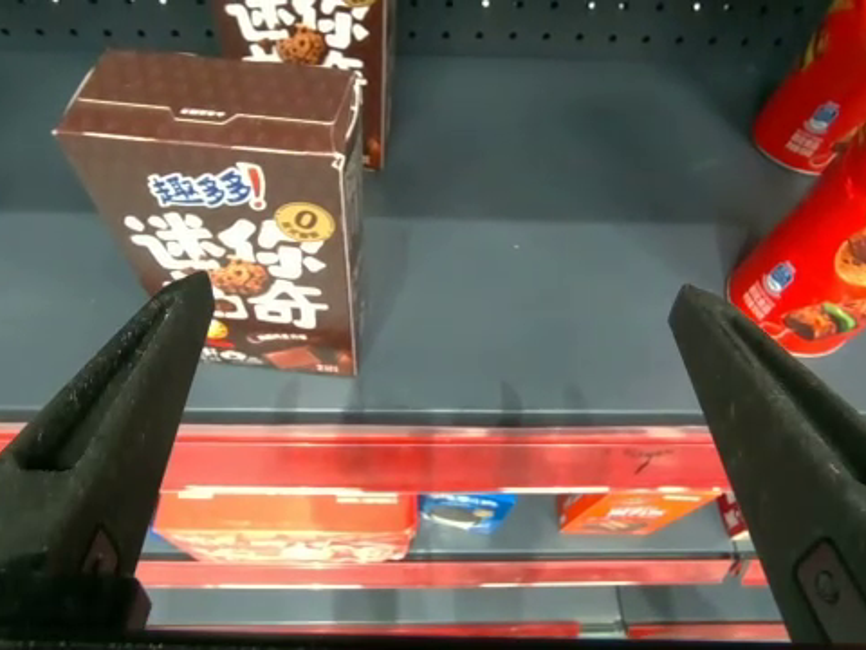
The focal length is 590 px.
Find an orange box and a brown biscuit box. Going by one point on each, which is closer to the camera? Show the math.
Orange box: at (634, 511), depth ≈ 59.2 cm
Brown biscuit box: at (208, 143), depth ≈ 18.0 cm
Compare the depths: 18.0 < 59.2
Answer: brown biscuit box
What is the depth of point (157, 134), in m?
0.182
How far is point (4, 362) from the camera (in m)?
0.306
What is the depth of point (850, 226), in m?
0.257
